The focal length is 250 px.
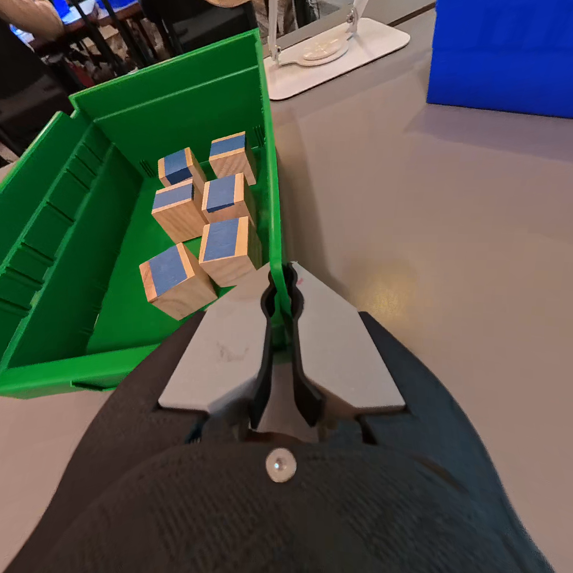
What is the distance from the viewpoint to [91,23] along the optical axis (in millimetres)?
1340

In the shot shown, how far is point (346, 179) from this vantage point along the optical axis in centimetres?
25.9

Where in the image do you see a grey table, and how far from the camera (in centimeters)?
[440, 214], 21.3 centimeters

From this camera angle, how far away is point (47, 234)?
20.7 centimetres

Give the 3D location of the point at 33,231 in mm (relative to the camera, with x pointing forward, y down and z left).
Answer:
(197, -43, 197)

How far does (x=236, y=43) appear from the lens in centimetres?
23.4

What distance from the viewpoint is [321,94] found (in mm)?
356

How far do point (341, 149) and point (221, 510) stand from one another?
31.7 centimetres

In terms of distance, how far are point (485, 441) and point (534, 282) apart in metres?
0.108

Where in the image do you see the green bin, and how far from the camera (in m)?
(63, 233), 0.220 m

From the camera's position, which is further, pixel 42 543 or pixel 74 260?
pixel 74 260

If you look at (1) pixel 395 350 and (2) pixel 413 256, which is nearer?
(1) pixel 395 350

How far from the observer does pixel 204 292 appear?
0.629 feet

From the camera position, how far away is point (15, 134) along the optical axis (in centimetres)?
150.3

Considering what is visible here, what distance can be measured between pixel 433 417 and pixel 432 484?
18 mm

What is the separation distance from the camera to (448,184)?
0.226 m

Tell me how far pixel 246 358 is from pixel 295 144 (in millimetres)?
304

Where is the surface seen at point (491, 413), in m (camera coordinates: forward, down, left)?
(0.140, 0.069, -0.112)
